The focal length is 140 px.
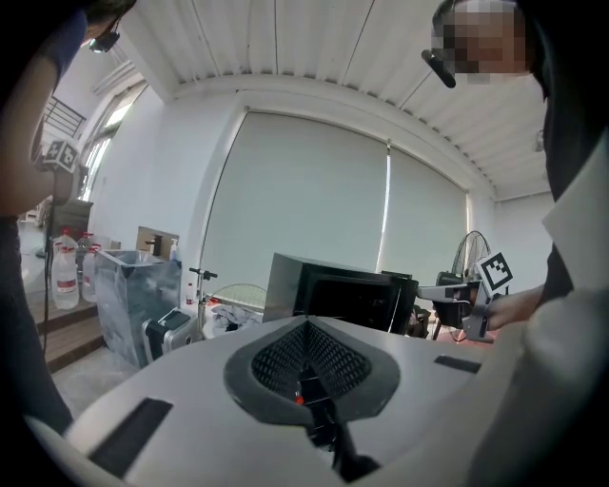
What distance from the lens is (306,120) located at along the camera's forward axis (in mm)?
1309

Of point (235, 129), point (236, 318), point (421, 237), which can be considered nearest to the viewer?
point (236, 318)

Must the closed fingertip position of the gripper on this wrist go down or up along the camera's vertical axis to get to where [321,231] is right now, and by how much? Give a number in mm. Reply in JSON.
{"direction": "up", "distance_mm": 166}

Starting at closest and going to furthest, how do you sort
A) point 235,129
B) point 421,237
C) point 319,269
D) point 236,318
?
point 319,269 < point 236,318 < point 235,129 < point 421,237

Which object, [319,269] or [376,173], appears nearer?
[319,269]

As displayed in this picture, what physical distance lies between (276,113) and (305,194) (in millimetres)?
1049

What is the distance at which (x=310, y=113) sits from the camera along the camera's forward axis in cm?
125.2

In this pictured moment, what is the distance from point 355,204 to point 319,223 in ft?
1.351

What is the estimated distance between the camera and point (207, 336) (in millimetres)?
692

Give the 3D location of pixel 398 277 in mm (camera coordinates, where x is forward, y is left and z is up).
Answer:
(421, -310, -111)

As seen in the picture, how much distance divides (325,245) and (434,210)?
151.9 cm

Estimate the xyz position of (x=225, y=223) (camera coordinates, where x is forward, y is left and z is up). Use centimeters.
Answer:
(125.3, 73.8, 19.6)

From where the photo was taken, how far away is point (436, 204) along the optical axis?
4.726ft

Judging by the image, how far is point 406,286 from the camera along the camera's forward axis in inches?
16.15

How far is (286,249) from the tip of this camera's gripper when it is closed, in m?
1.201

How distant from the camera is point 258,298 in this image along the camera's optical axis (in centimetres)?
128.6

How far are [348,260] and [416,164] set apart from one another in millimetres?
1542

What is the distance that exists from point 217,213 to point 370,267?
1596mm

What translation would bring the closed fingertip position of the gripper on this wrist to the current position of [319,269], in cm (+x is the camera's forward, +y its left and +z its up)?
(20.0, -2.5, -0.3)

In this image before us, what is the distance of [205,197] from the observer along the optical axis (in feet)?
3.669

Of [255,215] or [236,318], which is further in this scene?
[255,215]

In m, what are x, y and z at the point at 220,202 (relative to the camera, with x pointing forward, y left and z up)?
(1.247, 0.811, 0.403)

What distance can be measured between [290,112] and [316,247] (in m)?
1.500

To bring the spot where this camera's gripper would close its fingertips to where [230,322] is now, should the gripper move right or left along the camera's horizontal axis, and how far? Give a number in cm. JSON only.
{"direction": "left", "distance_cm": 54.5}

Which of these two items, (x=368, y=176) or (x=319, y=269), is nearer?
(x=319, y=269)

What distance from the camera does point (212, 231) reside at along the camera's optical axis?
124.2 cm

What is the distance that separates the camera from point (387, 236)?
1376 mm
